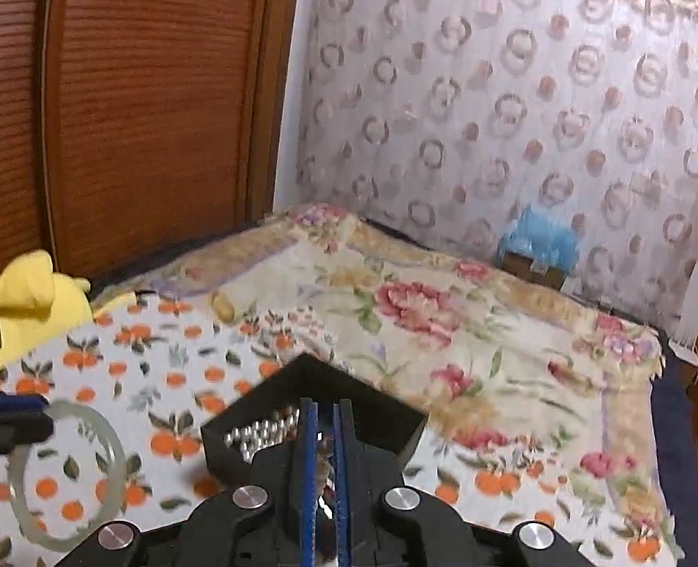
The depth of pixel (518, 174) is one hundred ninety centimetres.
Pixel (640, 112) and pixel (120, 259) are two hundred twelve centimetres apart.
The distance separating pixel (518, 174) and pixel (287, 310) is roughly one hundred forty-three centimetres.
By my estimate, pixel (109, 432) is thirty-two centimetres from the camera.
The range from the camera to pixel (367, 271) is one hundred thirty-three centimetres.
Out of pixel (311, 99) and pixel (120, 259), the one further from the camera is pixel (311, 99).
The distance from the camera to pixel (287, 310) comes out to one hundred three centimetres.
